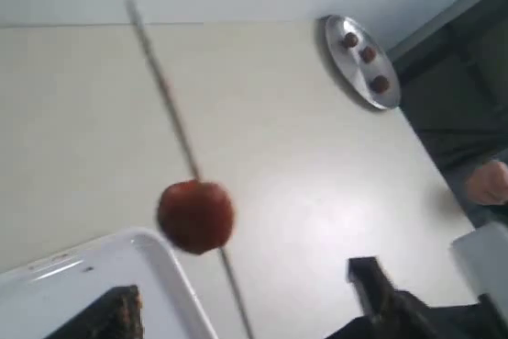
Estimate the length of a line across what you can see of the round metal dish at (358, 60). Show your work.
Real span ~ 20.5 cm
Edges: (326, 19), (398, 106)
Apparent span = sqrt((398 - 326)**2 + (106 - 19)**2) = 113 px
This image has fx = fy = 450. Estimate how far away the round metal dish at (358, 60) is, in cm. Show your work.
Distance = focal length * real span / apparent span = 450 * 20.5 / 113 = 81.6 cm
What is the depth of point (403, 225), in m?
0.699
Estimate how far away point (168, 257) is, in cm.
40.0
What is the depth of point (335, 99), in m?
0.723
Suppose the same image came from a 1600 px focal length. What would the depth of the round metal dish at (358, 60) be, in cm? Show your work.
Distance = focal length * real span / apparent span = 1600 * 20.5 / 113 = 290.3 cm
